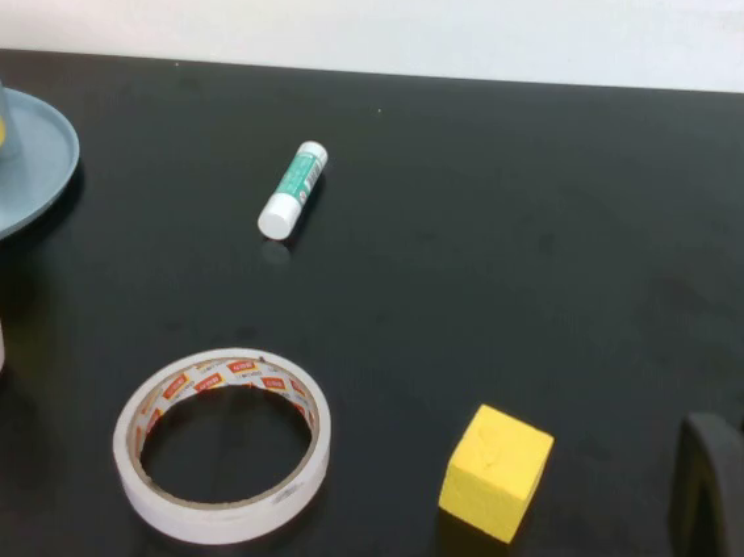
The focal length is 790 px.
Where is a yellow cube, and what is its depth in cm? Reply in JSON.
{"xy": [494, 470], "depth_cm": 32.6}
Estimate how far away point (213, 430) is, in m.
0.377
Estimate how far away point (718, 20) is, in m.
0.664
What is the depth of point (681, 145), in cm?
61.6
